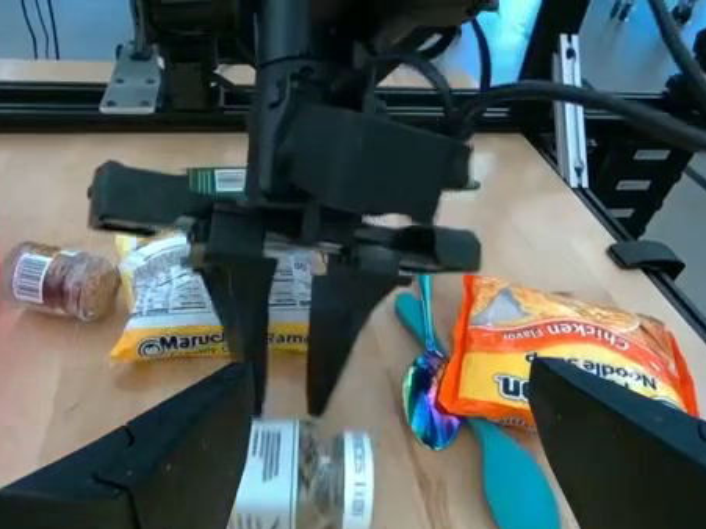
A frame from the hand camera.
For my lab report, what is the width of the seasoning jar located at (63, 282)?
Something like 39 millimeters.
